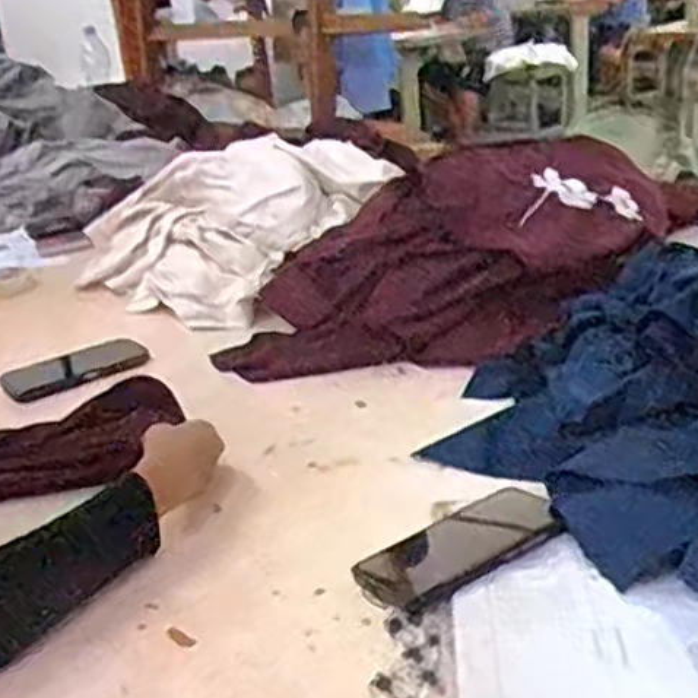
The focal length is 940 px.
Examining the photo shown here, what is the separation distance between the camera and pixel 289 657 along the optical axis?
2.046ft

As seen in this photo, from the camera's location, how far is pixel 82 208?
6.132 feet

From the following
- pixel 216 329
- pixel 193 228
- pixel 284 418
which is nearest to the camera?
pixel 284 418

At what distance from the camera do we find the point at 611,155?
1345 millimetres

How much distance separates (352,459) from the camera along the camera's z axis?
87.9 cm

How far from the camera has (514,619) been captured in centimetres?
61.3

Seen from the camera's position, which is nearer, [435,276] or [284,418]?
[284,418]

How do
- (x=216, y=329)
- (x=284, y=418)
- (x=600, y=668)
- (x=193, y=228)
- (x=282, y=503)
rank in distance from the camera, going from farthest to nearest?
(x=193, y=228)
(x=216, y=329)
(x=284, y=418)
(x=282, y=503)
(x=600, y=668)

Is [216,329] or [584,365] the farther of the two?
[216,329]

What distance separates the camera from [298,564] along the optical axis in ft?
2.407

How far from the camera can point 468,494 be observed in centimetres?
78.2

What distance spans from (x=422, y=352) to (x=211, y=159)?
2.074 ft

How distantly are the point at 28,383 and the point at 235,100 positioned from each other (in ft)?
5.931

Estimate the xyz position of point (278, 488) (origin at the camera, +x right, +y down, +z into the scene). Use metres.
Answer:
(-0.064, 0.126, 0.847)

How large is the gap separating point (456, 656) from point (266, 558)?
204mm

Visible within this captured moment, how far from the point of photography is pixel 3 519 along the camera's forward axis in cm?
84.1

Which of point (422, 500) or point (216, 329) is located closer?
point (422, 500)

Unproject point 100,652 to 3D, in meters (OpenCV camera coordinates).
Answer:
(-0.175, 0.214, 0.652)

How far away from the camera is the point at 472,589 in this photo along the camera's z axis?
0.656 metres

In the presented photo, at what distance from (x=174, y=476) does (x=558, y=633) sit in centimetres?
34.6

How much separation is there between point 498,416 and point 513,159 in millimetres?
480

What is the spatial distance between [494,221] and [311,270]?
0.758 feet

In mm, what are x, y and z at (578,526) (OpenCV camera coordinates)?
(170, 132, 703)
